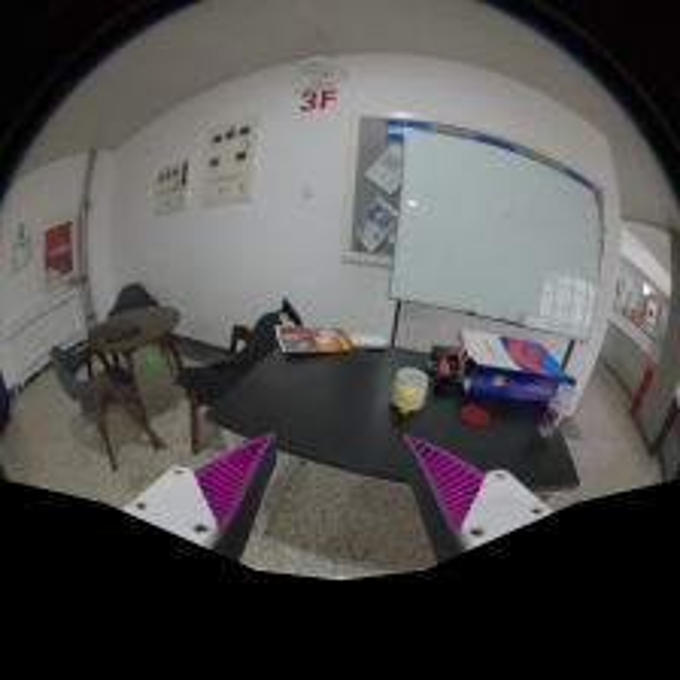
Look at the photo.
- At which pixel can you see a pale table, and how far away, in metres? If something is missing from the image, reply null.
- null
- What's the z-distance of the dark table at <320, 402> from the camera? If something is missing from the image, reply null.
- 0.685 m
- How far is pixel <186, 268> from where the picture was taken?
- 2.100 m
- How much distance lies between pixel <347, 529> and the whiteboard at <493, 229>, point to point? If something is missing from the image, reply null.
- 1.584 m
